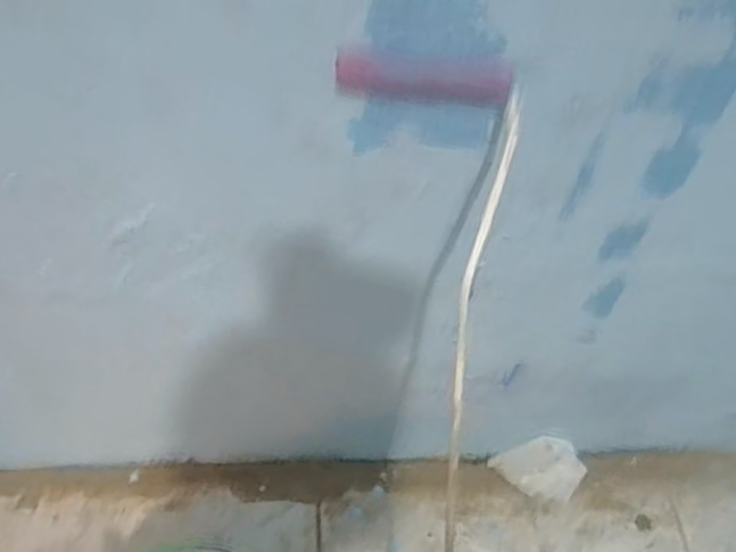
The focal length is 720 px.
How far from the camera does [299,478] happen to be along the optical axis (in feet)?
2.609

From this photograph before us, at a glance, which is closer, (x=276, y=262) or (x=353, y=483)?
(x=276, y=262)

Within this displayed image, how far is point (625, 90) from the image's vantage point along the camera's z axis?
18.22 inches

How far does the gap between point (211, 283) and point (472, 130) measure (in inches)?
9.47

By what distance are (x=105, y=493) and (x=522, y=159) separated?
563 mm

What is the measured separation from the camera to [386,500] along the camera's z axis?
2.571 ft

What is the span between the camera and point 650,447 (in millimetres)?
829

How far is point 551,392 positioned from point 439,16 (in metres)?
0.437

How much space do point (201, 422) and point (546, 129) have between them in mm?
453

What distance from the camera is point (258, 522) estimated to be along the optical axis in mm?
752

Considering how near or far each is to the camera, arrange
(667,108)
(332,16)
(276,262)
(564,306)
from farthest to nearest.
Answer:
(564,306), (276,262), (667,108), (332,16)

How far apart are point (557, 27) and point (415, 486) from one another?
534 millimetres

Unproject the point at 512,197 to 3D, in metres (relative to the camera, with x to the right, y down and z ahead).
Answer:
(0.104, -0.057, 0.520)

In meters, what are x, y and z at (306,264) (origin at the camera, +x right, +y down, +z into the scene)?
(-0.048, -0.009, 0.564)

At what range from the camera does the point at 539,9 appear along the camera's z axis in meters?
0.415

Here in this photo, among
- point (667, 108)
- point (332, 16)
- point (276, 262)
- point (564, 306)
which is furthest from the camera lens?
point (564, 306)

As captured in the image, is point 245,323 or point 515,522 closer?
point 245,323

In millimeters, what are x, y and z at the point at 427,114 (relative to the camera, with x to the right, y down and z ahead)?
(38, -104, 464)

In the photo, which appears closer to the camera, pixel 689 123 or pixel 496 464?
pixel 689 123

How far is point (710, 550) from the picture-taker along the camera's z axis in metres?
0.777

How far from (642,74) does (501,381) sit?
0.340 m

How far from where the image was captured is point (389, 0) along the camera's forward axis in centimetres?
40.4

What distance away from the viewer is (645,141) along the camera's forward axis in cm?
49.5
